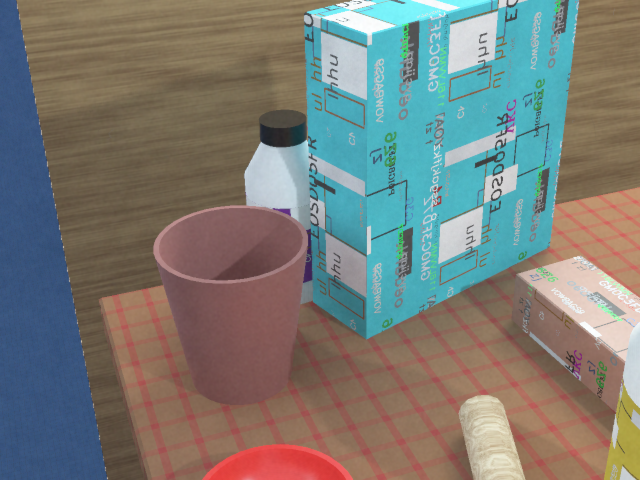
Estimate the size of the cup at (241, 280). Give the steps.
Physical size: about 11.4 cm
Edge pixels: (219, 207), (276, 393)
Apparent size = sqrt((276 - 219)^2 + (393 - 207)^2) = 195 px
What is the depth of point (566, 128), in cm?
110.7
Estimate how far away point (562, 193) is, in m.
1.154
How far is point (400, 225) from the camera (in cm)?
55.5
